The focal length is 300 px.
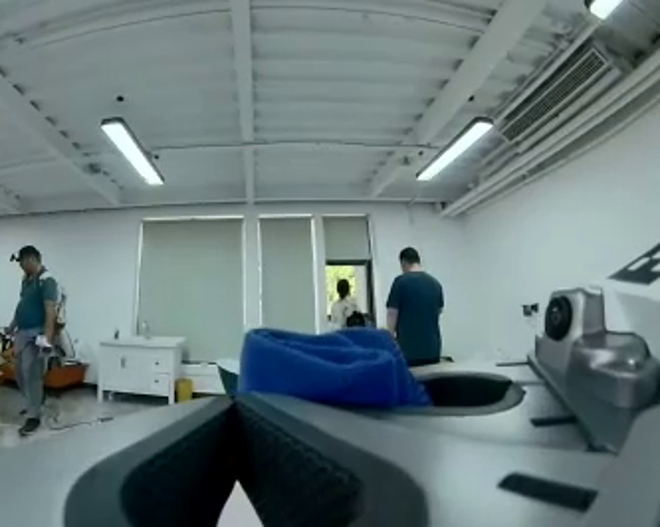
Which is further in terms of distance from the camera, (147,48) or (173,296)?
(173,296)

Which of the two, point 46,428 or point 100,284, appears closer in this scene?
point 46,428

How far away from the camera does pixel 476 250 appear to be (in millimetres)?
4656

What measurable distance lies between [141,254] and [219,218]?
1247mm

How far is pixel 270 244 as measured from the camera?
424.8 cm

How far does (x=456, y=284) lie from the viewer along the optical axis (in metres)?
4.690

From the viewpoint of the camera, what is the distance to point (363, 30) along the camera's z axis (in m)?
1.794

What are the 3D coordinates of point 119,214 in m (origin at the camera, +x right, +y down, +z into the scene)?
(-2.948, -0.699, 3.527)

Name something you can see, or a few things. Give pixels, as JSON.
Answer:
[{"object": "cloth", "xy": [326, 365]}]

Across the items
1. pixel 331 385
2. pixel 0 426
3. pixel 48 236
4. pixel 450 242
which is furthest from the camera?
pixel 450 242

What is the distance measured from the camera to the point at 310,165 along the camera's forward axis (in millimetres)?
3666

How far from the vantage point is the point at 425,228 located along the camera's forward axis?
186.74 inches

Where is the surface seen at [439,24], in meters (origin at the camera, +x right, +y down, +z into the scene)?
(0.855, -1.587, 1.785)

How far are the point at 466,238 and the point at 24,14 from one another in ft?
18.661

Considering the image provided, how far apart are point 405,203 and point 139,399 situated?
4.668 m

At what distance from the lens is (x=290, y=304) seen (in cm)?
421.8

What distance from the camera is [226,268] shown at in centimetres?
400.2

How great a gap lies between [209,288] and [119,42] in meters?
3.165
